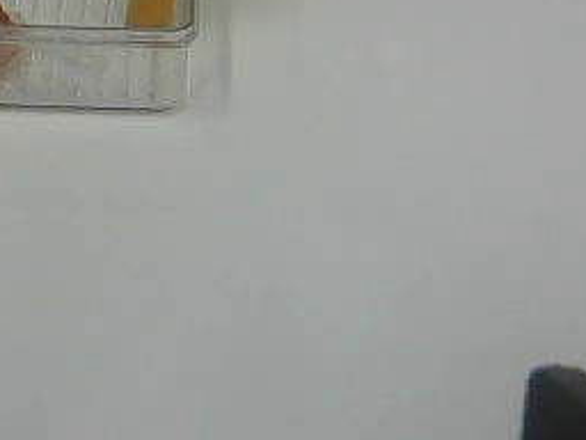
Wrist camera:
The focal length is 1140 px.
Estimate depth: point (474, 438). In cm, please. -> 39.5
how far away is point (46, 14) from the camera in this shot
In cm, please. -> 50.1
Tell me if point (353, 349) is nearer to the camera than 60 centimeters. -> yes
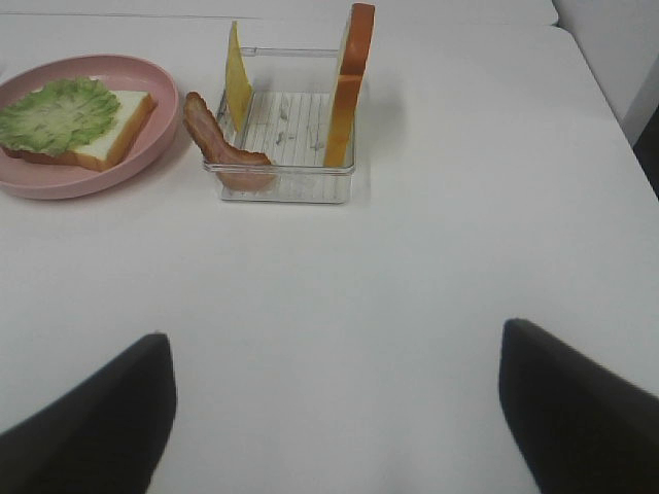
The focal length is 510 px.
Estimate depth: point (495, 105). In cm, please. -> 56.9
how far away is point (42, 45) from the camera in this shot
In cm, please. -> 64.5
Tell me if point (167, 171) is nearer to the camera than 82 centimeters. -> yes
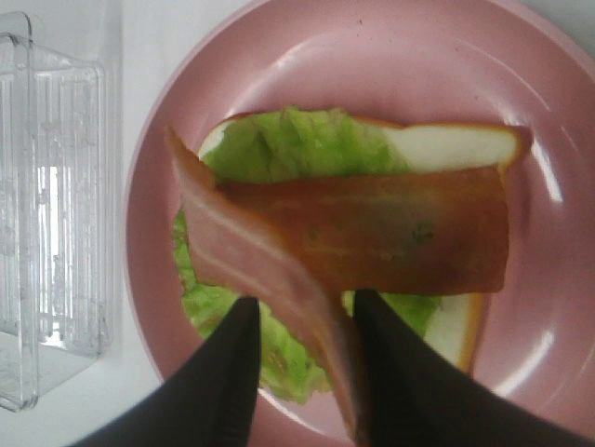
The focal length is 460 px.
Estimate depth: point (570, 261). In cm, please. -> 15.8
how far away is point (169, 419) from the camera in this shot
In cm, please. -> 6.8
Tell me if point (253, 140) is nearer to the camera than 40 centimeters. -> yes
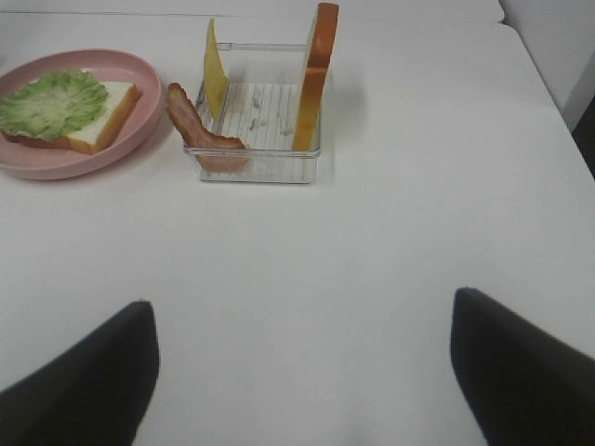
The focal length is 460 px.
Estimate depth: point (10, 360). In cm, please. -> 35.8
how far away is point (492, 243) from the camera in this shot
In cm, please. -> 42.7
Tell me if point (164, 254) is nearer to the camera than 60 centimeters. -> yes
